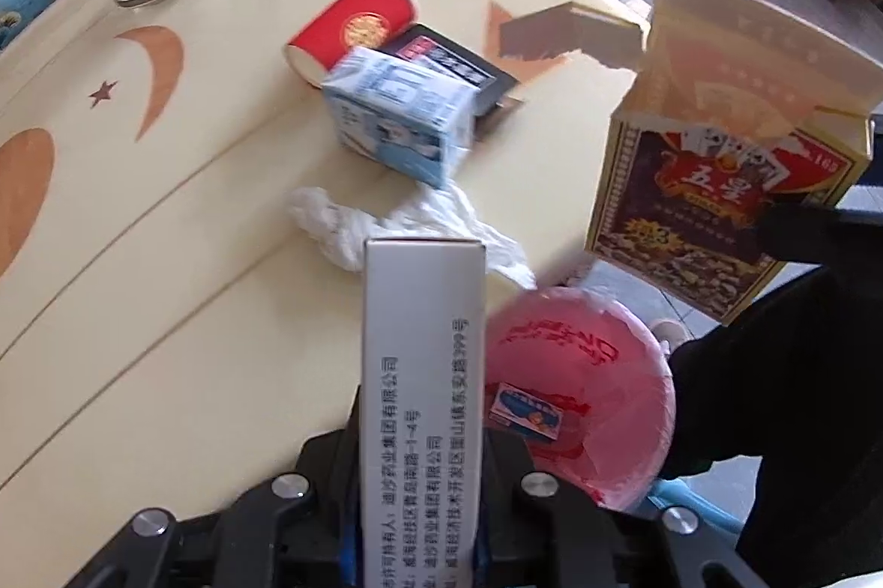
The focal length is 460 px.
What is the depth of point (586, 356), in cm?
58.0
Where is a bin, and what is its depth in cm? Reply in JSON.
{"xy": [582, 398], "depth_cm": 64.9}
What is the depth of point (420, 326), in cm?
7.3
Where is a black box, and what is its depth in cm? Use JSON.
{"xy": [454, 61], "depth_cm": 29.9}
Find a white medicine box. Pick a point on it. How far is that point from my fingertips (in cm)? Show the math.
Where the fingertips would meet: pixel (415, 408), depth ≈ 13.1 cm
White medicine box: pixel (422, 443), depth ≈ 7.2 cm
Forward = object depth − fingertip depth = 7.2 − 13.1 = -5.9 cm
Right of the fingertips ≈ 0.1 cm
Down from the fingertips ≈ -1.0 cm
Distance = √(forward² + right² + down²) = √((-5.9)² + 0.1² + (-1.0)²) = 6.0 cm
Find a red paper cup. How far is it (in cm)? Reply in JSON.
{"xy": [353, 28], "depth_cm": 28.4}
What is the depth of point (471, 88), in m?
0.245
